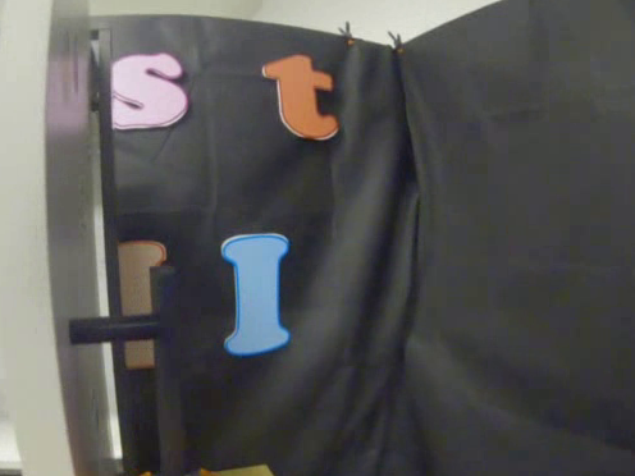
**Which is more close to camera, the point at 359,63 or the point at 240,192?**
point at 240,192

**Is the gap between the camera and the point at 220,35 smaller than 620 millimetres?**
No.

**does the camera sit more than 460 millimetres from the point at 461,303**
Yes.

**depth of the point at 338,285
(Unit: mm) Number only.**
951

**From where this photo was taken, how far away is the point at 268,86 in mm? Number only.**
911

**Give the depth of the point at 307,94 relative to the camera. (Unit: mm) Number only.**
951

**How far from the point at 240,192 is the point at 220,35 in mm? Number only.**
449

